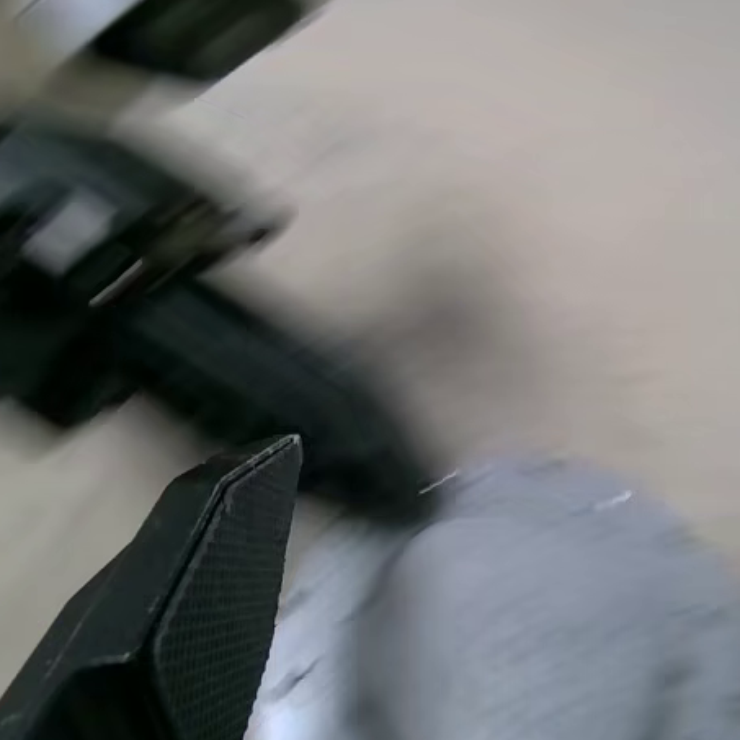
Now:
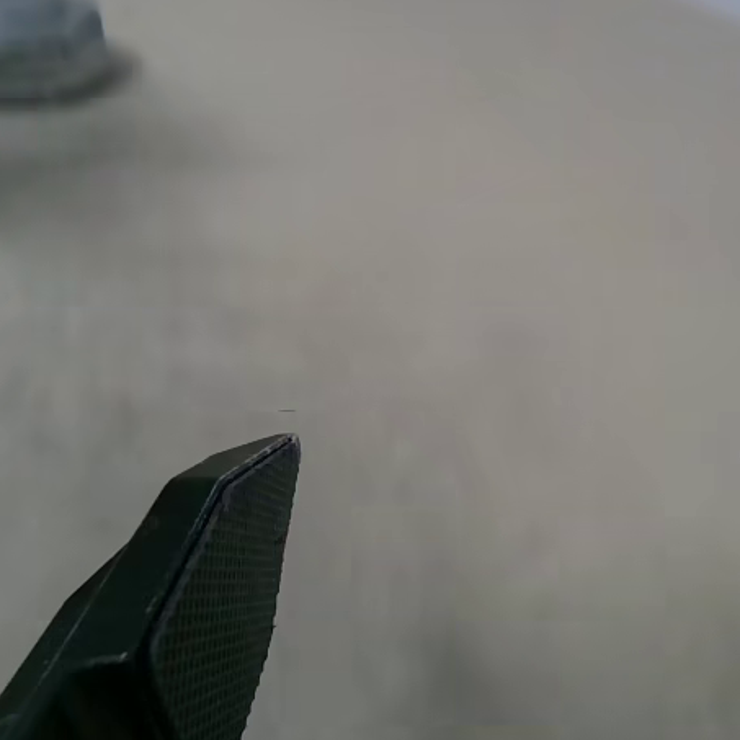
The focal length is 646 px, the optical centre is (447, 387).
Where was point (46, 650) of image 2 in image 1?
on the gripper
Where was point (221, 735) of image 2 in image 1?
on the gripper
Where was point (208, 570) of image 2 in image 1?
on the gripper
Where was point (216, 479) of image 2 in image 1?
on the gripper
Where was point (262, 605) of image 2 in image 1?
on the gripper
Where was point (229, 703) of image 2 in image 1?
on the gripper
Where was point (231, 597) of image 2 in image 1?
on the gripper
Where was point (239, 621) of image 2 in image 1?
on the gripper
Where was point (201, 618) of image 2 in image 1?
on the gripper
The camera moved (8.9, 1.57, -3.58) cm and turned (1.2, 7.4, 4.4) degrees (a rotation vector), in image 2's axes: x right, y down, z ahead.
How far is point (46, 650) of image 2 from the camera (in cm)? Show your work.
Match in image 1: it moves with the camera, so can't triangulate
Depth: about 5.7 cm
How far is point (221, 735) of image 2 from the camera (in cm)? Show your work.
Match in image 1: it moves with the camera, so can't triangulate
Depth: about 6.8 cm
